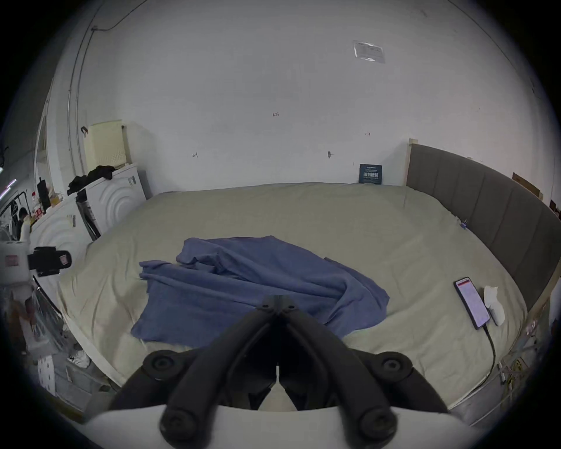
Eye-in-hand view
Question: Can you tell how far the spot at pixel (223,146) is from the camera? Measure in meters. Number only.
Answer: 1.044

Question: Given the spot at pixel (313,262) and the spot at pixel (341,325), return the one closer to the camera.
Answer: spot at pixel (341,325)

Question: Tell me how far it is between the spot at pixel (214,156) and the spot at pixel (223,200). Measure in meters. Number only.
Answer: 0.456

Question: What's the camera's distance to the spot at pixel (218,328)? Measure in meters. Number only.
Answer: 0.266

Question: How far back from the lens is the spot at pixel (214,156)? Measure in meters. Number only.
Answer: 1.085

